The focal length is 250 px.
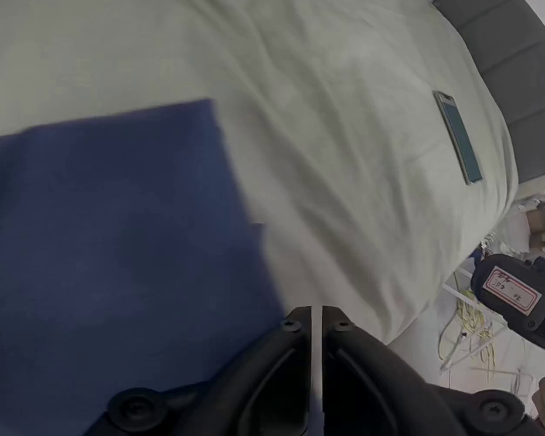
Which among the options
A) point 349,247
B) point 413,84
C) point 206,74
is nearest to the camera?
point 206,74

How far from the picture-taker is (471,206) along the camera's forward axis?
29.0 centimetres

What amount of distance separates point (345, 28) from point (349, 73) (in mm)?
68

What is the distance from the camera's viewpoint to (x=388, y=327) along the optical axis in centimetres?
17.0

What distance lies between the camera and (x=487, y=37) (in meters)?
0.362

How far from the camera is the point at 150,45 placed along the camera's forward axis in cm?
12.6

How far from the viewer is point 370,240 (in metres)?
0.174

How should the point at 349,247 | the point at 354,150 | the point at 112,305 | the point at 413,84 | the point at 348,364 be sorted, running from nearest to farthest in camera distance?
the point at 348,364 → the point at 112,305 → the point at 349,247 → the point at 354,150 → the point at 413,84

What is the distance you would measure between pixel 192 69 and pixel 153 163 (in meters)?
0.070

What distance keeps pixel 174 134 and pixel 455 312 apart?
1.853 meters

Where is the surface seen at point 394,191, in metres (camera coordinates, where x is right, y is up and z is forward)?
(0.108, 0.023, 0.201)

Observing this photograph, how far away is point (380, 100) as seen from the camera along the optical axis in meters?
0.224

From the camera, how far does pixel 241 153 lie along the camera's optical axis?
0.144 m

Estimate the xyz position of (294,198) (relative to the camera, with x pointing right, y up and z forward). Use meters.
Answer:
(0.014, 0.012, 0.154)

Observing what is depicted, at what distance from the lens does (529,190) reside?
0.406 meters

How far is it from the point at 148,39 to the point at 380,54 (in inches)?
10.50

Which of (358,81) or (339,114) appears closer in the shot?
(339,114)

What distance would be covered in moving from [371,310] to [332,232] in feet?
0.216

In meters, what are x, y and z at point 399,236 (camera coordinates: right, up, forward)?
(0.107, -0.018, 0.192)

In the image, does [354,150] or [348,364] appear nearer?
[348,364]

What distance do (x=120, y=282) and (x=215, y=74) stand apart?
13.3cm

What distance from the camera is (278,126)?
0.517ft

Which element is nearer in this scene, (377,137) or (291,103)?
(291,103)
